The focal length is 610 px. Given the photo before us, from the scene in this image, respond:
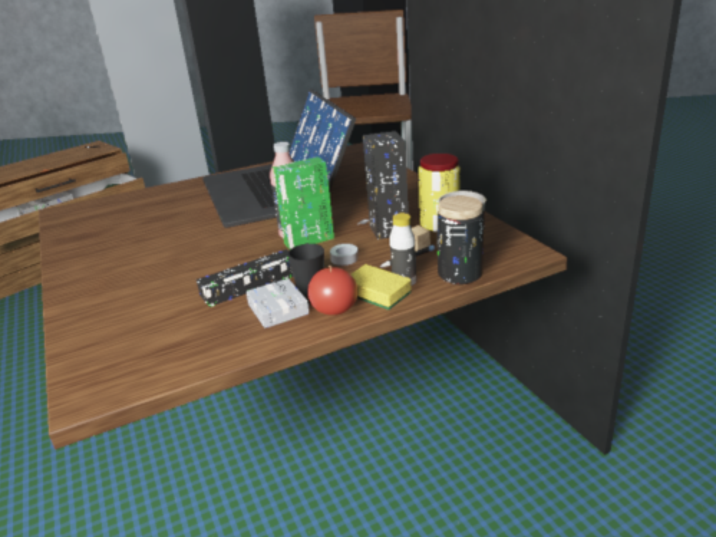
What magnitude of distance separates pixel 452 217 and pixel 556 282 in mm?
575

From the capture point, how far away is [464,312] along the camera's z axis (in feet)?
6.431

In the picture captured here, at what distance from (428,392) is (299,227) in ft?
2.448

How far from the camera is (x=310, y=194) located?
4.046 ft

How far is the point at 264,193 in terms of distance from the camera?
5.018 ft

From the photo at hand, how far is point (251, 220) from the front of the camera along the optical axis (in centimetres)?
140.1

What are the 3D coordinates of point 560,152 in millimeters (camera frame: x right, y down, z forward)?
(455, -260, 1348)

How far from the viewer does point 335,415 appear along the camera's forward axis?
5.618 feet

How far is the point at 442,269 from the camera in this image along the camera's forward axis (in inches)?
43.07

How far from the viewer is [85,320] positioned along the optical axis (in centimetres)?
109.1

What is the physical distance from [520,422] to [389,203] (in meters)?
0.760

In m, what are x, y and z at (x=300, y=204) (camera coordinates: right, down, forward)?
(-0.115, -0.128, 1.233)

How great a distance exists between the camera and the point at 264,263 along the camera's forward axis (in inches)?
45.24

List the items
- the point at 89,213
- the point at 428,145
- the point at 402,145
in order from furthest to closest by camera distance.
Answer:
the point at 428,145 > the point at 89,213 > the point at 402,145

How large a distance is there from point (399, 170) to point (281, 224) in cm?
26.8

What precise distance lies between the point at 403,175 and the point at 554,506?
0.828 meters

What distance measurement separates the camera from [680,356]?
5.905 ft

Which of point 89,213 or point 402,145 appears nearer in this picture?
point 402,145

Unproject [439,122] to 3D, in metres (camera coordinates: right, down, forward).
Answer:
(0.241, -0.429, 1.781)

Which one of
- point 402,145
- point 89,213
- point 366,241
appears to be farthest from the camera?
point 89,213

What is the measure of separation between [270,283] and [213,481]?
2.194 ft
